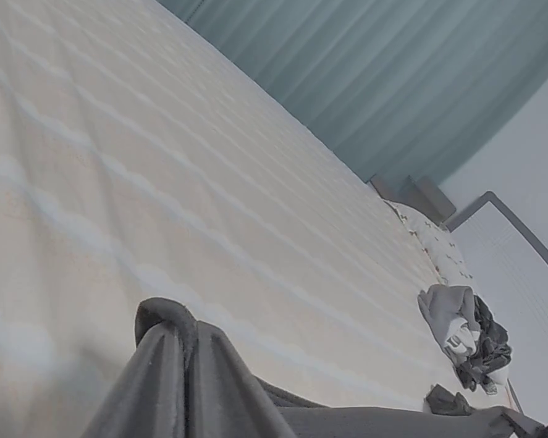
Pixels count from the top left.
pixel (x=247, y=159) range from camera - 48 cm
viewer distance to pixel (x=431, y=273) - 117 cm
additional distance pixel (x=413, y=191) beyond pixel (x=54, y=429) - 192 cm
distance from camera to pixel (x=147, y=287) - 19 cm
